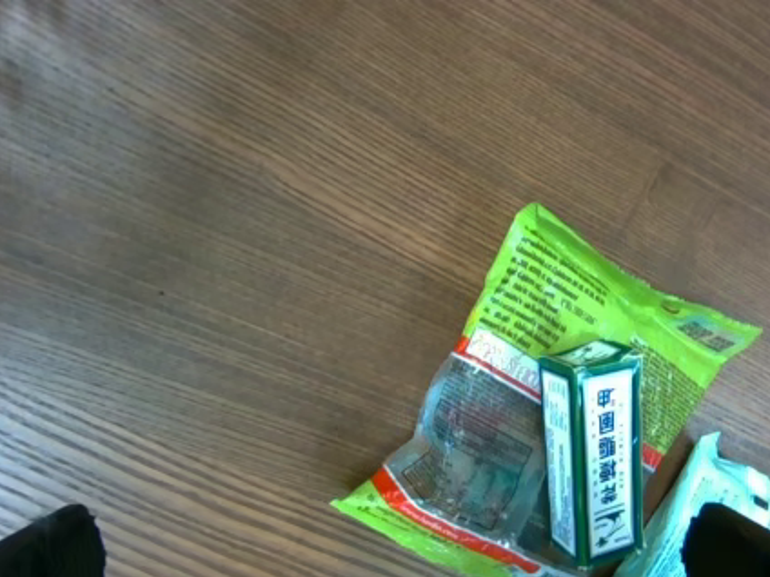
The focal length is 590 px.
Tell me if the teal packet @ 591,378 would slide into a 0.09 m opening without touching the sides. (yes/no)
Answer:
Yes
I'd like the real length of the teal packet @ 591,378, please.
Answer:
I'd guess 0.096 m.
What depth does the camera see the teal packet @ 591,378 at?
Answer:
That's 0.237 m.
